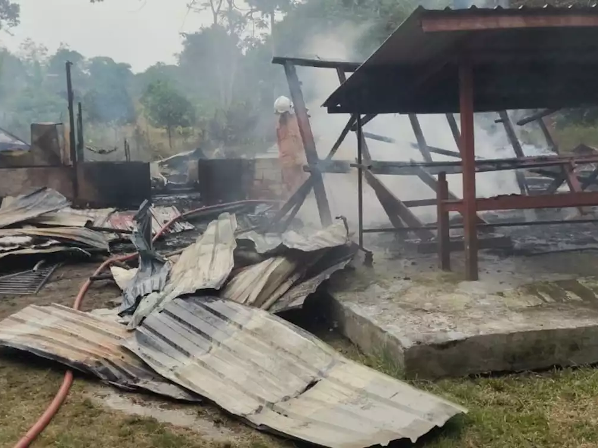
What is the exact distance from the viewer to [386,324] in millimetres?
3968

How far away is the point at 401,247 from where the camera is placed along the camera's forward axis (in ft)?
22.0

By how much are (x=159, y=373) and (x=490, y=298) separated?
7.51ft

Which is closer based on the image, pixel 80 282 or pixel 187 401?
pixel 187 401

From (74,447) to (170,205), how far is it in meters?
9.92

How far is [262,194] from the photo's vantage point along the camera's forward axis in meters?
13.2

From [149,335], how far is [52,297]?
104 inches

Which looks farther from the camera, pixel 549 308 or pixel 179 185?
pixel 179 185

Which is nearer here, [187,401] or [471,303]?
[187,401]

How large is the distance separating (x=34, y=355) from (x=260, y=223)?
14.5ft

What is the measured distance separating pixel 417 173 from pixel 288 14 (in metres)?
25.2

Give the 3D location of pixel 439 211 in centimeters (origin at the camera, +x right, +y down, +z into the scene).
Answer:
(117, -11, 519)

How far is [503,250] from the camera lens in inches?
241

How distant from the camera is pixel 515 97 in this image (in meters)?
6.95

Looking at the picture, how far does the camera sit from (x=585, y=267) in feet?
17.0

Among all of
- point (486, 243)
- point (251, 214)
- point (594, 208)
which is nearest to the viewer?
point (486, 243)

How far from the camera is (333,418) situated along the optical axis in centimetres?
310

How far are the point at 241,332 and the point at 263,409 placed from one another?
0.94 metres

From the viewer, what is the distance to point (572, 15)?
4224 millimetres

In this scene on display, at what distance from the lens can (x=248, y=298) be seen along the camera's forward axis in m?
4.81

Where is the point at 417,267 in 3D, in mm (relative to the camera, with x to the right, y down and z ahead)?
(1063, 393, 5588)

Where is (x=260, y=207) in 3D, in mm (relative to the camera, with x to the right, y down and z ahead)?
(-708, -299, 11384)

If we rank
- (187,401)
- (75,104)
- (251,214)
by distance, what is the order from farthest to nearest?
(75,104), (251,214), (187,401)
